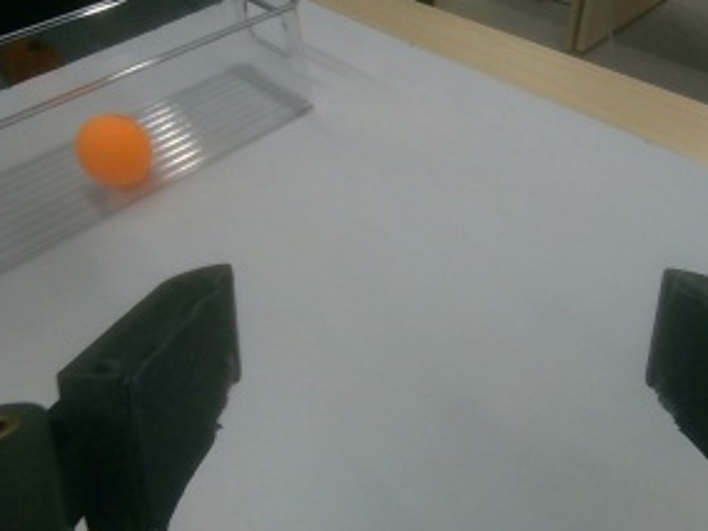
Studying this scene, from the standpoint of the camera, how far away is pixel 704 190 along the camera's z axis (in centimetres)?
28.3

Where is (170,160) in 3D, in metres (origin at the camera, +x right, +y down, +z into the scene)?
(-0.110, -0.064, 0.335)

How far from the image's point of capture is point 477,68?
1.416ft

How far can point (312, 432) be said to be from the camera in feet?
0.720

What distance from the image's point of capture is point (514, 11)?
1931 mm

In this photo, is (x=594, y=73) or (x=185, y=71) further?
(x=594, y=73)

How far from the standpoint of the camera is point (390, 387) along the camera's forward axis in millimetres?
228

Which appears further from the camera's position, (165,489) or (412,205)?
(412,205)

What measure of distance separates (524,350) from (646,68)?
1.704 meters

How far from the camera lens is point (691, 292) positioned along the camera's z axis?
3.27 inches

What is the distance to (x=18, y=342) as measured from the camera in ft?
0.873

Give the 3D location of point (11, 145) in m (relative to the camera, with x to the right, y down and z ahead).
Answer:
(-0.167, -0.059, 0.275)

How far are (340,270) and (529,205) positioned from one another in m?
0.110

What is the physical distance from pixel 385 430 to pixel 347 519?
0.036 metres

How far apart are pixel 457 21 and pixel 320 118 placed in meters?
0.214

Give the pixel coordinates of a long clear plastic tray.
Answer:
(18, 208)

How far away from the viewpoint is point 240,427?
224 millimetres

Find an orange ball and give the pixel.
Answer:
(113, 148)

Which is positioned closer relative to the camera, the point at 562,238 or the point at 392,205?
the point at 562,238
